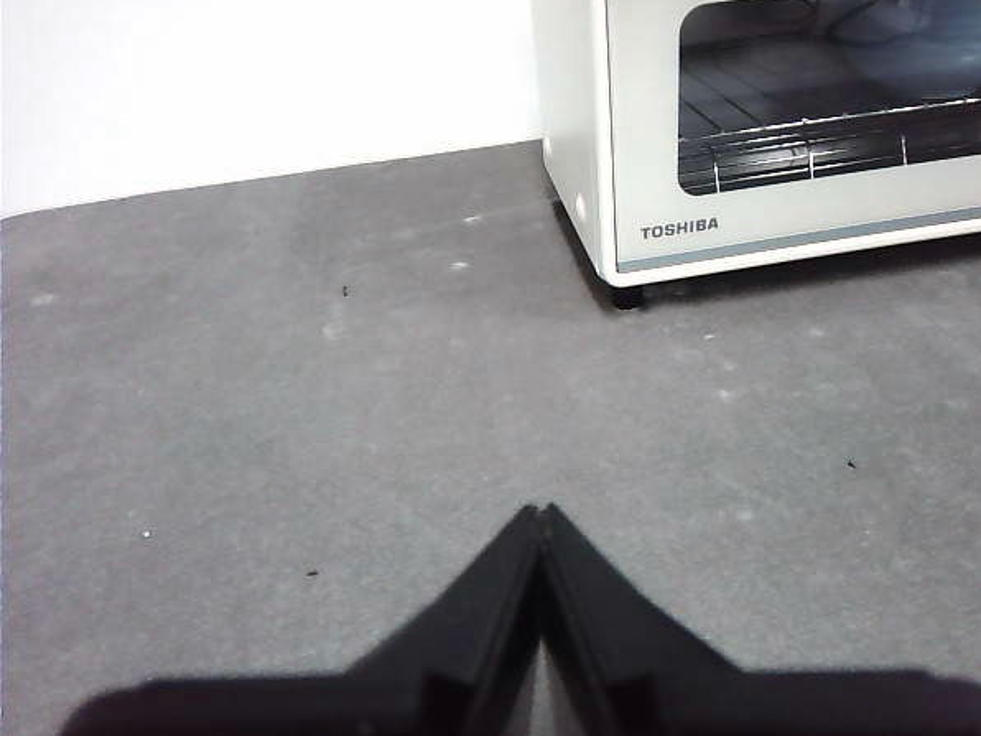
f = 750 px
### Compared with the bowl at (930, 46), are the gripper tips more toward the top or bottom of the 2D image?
bottom

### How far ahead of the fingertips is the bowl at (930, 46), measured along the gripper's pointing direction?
roughly 29.4 cm

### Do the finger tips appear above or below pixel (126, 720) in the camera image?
above

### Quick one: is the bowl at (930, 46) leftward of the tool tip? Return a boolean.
false

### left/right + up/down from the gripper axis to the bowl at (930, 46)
right 19.0 cm, up 9.4 cm

